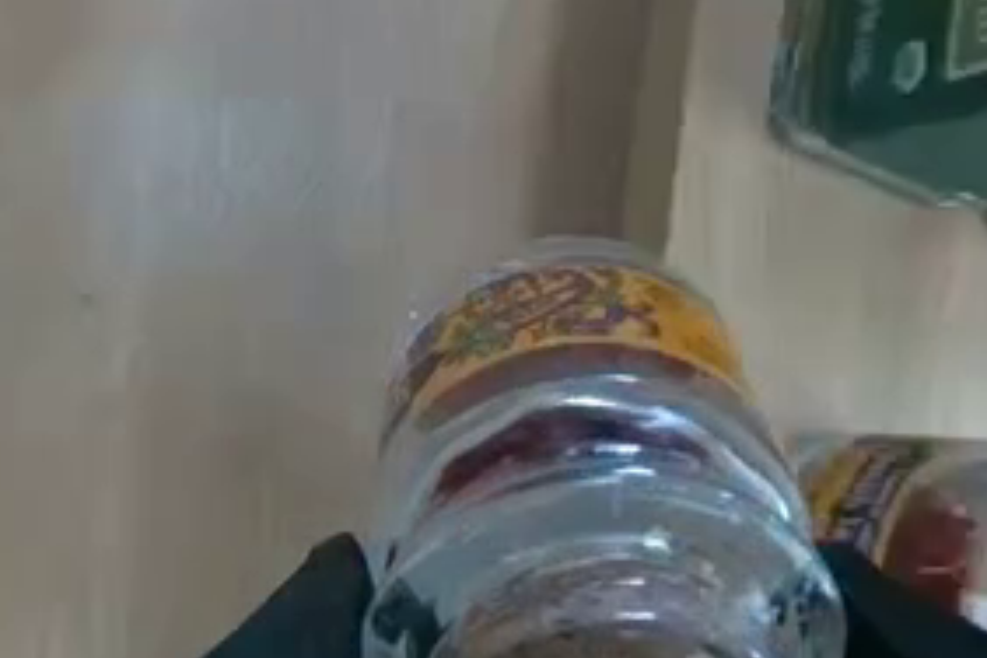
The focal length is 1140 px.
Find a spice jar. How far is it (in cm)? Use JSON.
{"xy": [607, 617], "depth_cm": 7.9}
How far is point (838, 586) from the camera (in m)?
0.09
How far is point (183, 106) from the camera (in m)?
0.17
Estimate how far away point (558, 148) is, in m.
0.21
